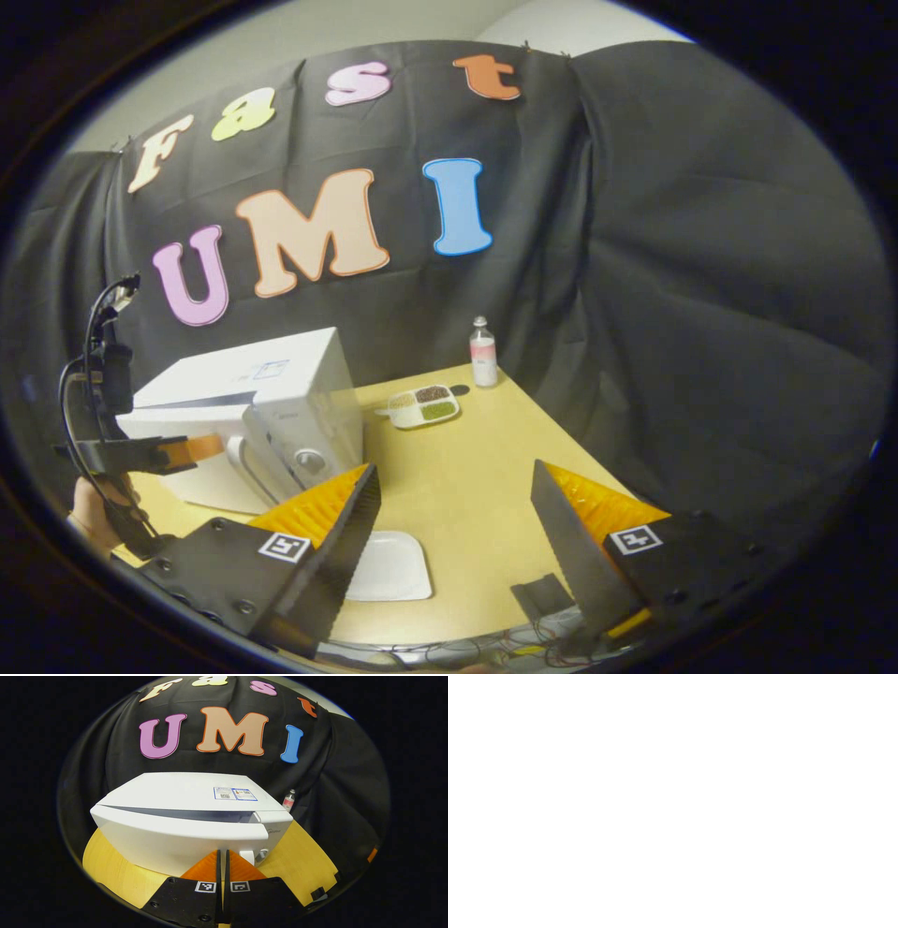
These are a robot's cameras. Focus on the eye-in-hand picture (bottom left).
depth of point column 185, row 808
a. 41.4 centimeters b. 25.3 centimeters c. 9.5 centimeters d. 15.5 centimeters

d.

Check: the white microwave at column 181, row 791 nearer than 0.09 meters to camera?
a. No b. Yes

a.

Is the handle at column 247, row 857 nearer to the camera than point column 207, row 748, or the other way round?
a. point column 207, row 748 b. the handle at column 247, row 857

b.

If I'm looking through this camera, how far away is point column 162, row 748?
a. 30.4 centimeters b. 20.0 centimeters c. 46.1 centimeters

c.

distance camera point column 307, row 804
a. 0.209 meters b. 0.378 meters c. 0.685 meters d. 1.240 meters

c.

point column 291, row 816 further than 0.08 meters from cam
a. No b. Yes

b.

